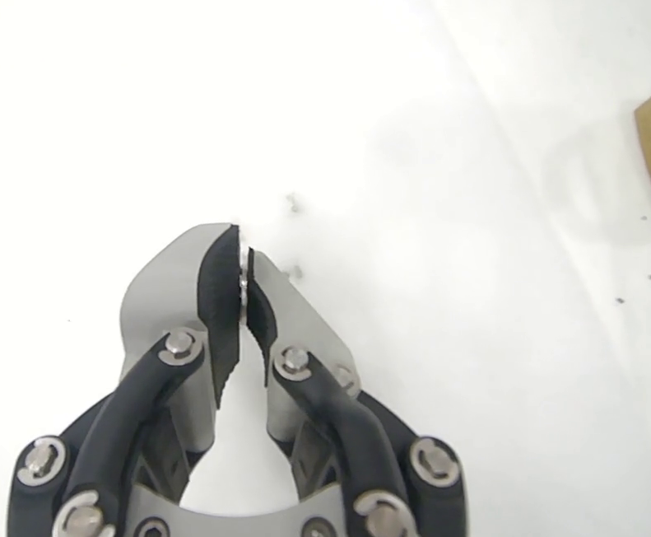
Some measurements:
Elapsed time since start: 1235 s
- I want the one farther from the camera, the surface at (516,377) or the white table seen at (162,28).
= white table seen at (162,28)
- What's the length of the vector from the white table seen at (162,28) to the surface at (319,81)? In centimeters, please. Digits only.
= 8.4
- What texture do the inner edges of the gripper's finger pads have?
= The inner edges of the pads look ridged, with small teeth.
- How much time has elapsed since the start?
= 1235 seconds have elapsed since the start.
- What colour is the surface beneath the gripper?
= The surface is white.
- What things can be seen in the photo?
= There is a two-fingered gripper, a pale surface with a few small dark specks, and part of a tan object at the right edge.
